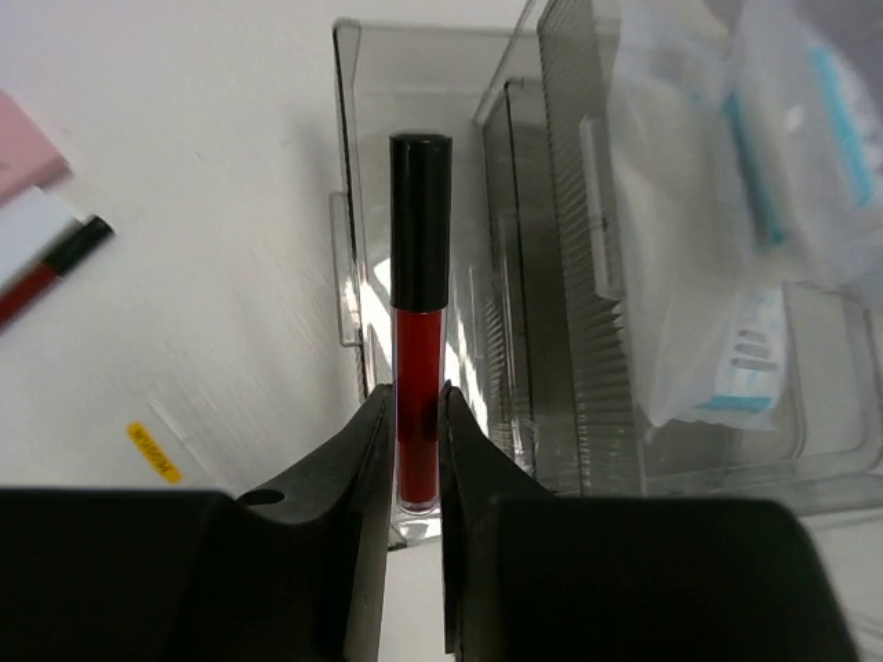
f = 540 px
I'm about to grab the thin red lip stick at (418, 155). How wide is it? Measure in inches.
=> Just about 0.5 in.
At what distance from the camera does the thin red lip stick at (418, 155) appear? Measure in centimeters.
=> The camera is 10.8 cm from the thin red lip stick at (418, 155).
